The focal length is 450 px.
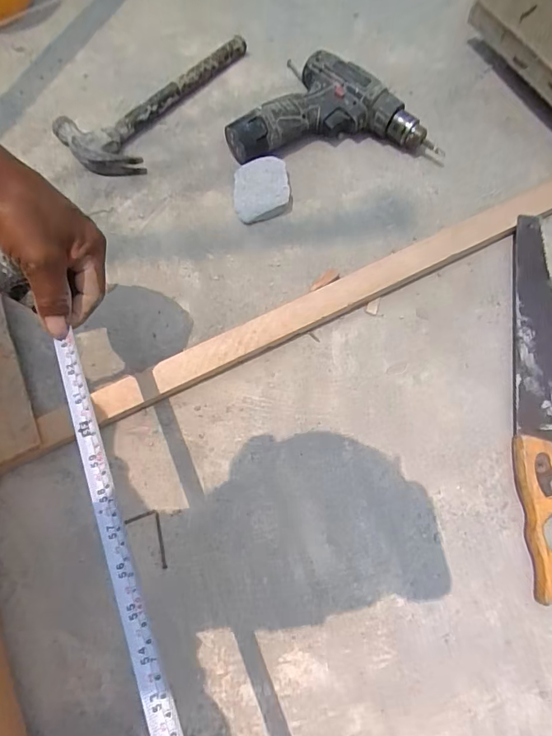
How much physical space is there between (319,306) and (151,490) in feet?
0.86

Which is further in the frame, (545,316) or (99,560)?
(545,316)

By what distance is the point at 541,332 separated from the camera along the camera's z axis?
48.8cm

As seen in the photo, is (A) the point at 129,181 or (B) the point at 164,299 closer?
(B) the point at 164,299

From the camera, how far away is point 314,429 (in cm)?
46.8

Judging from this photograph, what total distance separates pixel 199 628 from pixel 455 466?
29.1 centimetres

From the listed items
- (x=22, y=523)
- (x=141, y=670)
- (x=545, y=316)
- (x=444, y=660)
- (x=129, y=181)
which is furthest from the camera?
(x=129, y=181)

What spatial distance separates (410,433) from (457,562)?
127 millimetres

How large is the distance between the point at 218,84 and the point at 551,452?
2.010 ft

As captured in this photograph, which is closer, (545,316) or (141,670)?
(141,670)

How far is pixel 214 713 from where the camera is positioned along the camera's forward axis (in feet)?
1.27

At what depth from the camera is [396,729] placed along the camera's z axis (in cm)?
38.0

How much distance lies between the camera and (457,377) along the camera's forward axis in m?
0.48

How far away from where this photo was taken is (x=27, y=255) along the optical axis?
0.31 m

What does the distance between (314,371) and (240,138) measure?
30.8 cm

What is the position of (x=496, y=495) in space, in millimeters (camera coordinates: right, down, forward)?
(220, 127, 445)

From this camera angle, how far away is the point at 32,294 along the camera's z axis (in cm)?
33.8

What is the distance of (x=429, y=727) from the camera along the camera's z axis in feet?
1.25

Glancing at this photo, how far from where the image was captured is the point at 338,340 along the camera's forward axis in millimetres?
500

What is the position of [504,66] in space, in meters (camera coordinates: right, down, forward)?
(0.309, -0.408, 0.606)

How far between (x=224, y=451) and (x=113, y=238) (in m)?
0.30

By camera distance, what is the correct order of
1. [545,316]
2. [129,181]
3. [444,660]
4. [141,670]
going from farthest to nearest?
[129,181] → [545,316] → [444,660] → [141,670]

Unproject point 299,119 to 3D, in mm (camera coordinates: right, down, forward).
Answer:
(29, -308, 553)
